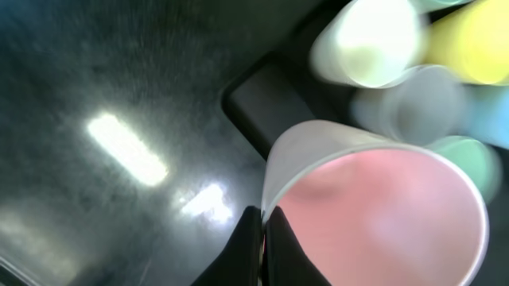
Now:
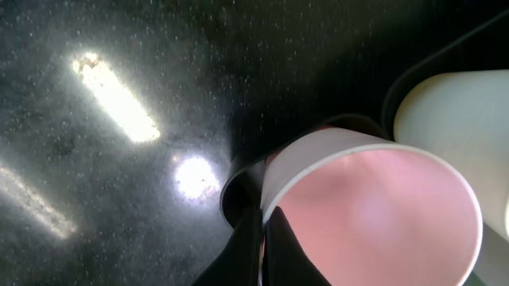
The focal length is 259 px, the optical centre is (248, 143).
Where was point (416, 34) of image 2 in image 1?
[311, 15]
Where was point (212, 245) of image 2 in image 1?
[218, 156]
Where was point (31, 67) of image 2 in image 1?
[112, 59]
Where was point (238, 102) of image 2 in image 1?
[219, 64]
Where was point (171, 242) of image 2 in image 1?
[193, 156]
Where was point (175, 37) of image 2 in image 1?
[181, 34]
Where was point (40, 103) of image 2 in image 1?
[116, 78]
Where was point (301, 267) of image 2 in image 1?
on the gripper
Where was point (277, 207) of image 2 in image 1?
on the gripper
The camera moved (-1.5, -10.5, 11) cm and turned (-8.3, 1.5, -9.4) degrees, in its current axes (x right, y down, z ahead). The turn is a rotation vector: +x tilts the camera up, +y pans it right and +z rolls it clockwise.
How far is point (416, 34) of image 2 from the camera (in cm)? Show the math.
Match in image 1: (311, 15)
Lens distortion: small
With the camera's turn undone = (311, 15) rotated by (8.3, -1.5, 9.4) degrees = (334, -21)
Disparity in x = 334 - 416 = -82 px
Pixels from centre = 334 - 248 = 86 px
Depth = (focal length × move right - pixels from centre × move ahead) / disparity = (259 × (-1.5) - 86 × 11) / (-82) = (-388.5 - 946) / (-82) = -1334.5 / (-82) = 16.3 cm
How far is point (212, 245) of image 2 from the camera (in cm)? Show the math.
Match in image 1: (218, 156)
Lens distortion: small
With the camera's turn undone = (218, 156) rotated by (8.3, -1.5, 9.4) degrees = (212, 113)
Disparity in y = 113 - 245 = -132 px
Pixels from centre = 113 - 143 = -30 px
Depth = (focal length × move down - pixels from centre × move ahead) / disparity = (259 × (-10.5) - (-30) × 11) / (-132) = (-2719.5 - (-330)) / (-132) = -2389.5 / (-132) = 18.1 cm
